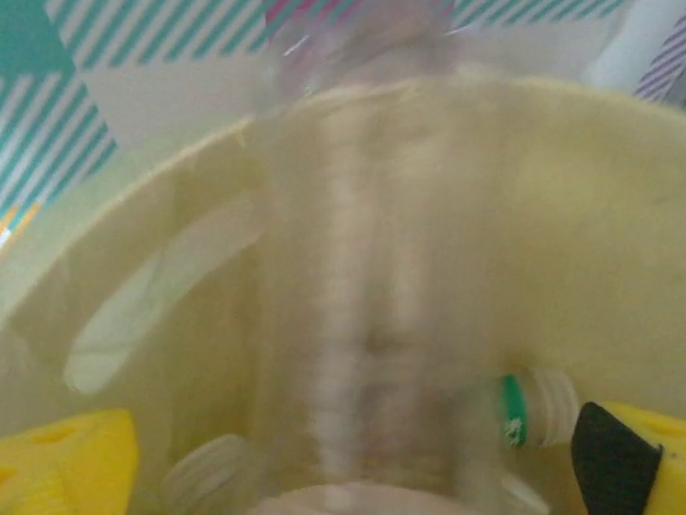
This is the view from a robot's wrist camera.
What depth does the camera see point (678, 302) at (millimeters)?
191mm or so.

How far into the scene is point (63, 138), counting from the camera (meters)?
Approximately 0.259m.

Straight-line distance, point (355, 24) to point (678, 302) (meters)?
My estimate is 0.178m.

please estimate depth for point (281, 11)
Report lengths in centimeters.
Estimated at 21.9cm.

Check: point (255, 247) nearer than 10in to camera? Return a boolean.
True

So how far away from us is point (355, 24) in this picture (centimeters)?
Estimated at 23.0cm.

